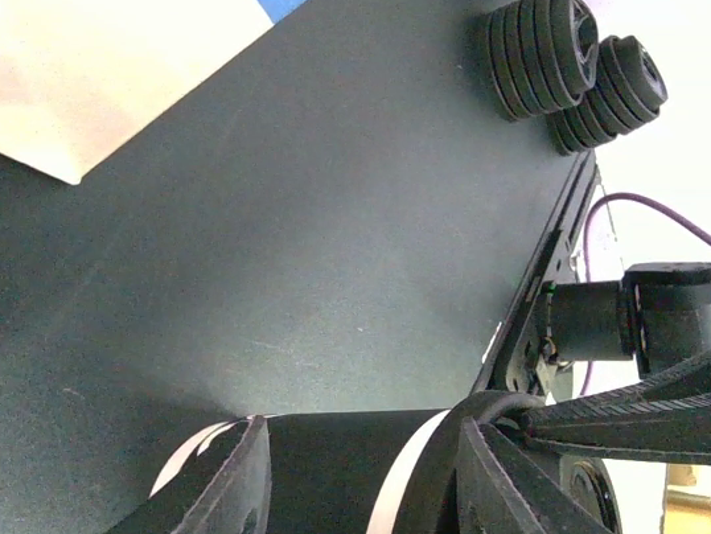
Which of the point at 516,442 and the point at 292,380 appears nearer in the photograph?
the point at 516,442

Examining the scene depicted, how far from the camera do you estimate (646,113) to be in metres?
0.47

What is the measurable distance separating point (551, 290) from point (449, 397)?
0.15 m

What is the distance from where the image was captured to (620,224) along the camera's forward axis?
682mm

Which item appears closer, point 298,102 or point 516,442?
point 516,442

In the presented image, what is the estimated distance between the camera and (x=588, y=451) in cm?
10.1

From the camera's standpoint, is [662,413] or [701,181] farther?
[701,181]

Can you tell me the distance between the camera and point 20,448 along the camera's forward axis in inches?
5.36

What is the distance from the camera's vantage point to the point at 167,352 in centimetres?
17.2

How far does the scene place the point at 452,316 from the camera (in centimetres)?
32.4

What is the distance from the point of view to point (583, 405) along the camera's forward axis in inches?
4.25

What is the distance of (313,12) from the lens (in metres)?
0.25

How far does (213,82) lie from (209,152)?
2.8 cm

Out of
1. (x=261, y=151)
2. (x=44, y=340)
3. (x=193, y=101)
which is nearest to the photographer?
(x=44, y=340)

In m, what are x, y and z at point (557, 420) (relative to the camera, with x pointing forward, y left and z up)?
(0.104, -0.041, -0.031)

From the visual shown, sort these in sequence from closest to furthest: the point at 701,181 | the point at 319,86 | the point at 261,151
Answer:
the point at 261,151 < the point at 319,86 < the point at 701,181

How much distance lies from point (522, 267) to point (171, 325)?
31.7cm

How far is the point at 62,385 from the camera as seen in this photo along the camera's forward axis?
14.6 cm

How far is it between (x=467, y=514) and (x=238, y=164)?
6.16 inches

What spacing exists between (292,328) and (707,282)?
27.2cm

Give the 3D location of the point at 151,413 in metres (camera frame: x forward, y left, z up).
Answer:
(0.166, 0.065, -0.047)

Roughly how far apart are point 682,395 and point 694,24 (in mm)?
561

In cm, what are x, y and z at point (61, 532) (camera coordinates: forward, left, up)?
(14.2, 8.1, -7.3)
